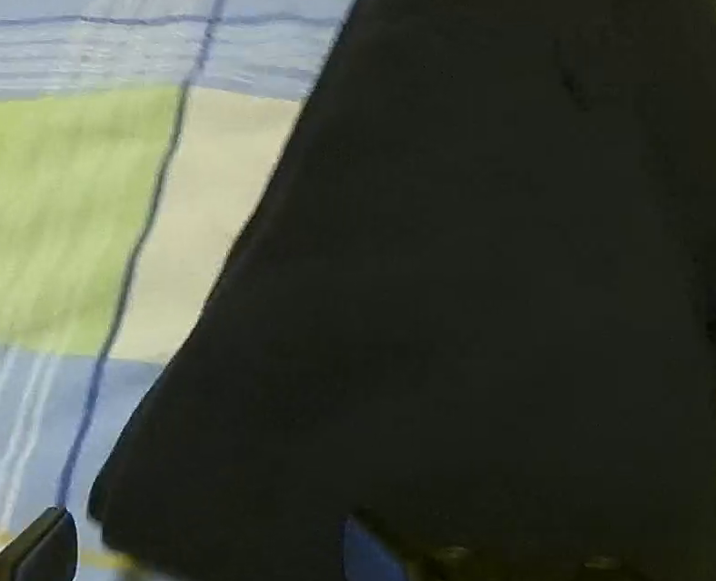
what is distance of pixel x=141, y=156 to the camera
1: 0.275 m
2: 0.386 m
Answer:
1
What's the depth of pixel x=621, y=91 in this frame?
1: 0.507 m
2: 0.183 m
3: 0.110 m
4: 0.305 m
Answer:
4
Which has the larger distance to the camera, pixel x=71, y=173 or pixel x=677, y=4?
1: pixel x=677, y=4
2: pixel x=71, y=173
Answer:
1
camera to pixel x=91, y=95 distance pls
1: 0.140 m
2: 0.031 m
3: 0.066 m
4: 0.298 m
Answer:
4
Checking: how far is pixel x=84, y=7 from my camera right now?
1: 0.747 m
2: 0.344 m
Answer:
2
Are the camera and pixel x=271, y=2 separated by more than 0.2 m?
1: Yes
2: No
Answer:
1
